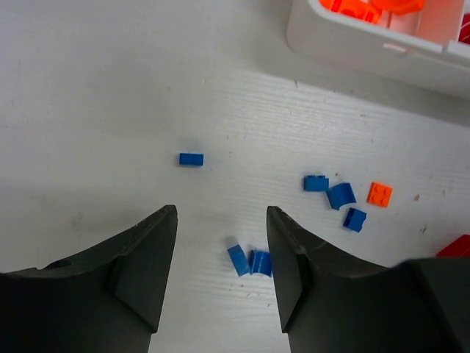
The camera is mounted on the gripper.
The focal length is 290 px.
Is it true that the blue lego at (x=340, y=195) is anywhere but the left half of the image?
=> yes
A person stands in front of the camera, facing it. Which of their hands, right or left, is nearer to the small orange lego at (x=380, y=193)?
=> left
